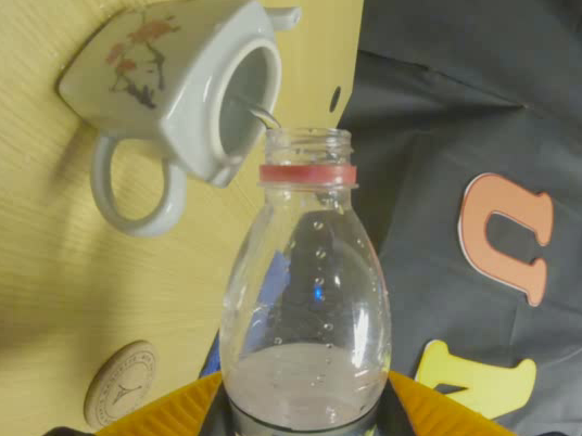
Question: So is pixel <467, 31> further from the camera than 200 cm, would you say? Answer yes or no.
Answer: No.

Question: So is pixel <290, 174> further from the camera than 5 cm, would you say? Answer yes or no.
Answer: Yes.

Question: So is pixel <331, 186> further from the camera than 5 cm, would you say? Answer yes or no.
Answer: Yes.

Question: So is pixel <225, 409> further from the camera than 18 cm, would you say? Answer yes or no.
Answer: No.

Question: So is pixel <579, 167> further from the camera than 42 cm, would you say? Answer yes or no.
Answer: Yes.

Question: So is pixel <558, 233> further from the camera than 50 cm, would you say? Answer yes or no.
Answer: Yes.

